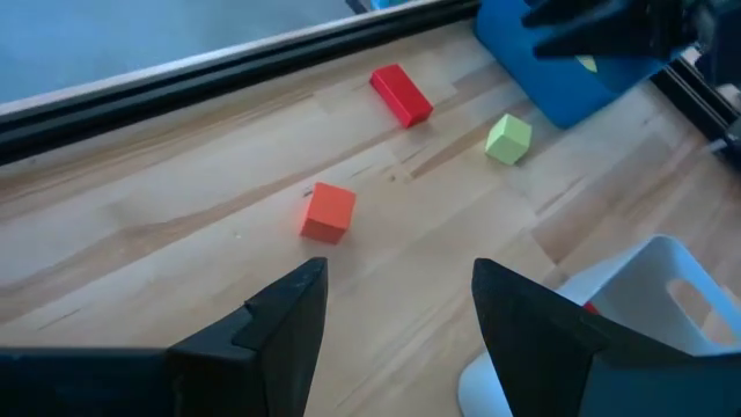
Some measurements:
gripper aperture needed for the orange cube? Use cm. Digits only.
3.0
